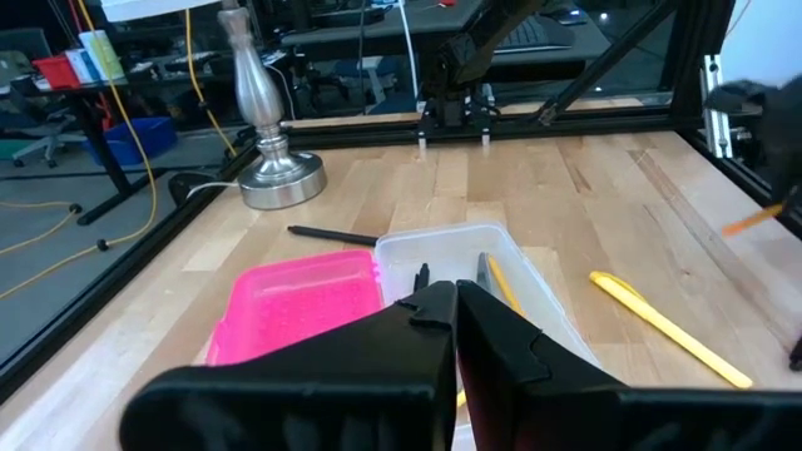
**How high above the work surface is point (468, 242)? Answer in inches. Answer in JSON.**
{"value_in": 0.9}

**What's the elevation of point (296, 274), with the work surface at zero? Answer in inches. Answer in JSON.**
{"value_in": 0.8}

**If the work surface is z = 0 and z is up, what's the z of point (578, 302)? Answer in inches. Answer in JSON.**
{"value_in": 0.0}

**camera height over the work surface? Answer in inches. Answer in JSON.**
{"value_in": 10.8}

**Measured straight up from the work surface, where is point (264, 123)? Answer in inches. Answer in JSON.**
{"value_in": 4.2}

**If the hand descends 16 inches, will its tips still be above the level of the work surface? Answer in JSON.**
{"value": false}

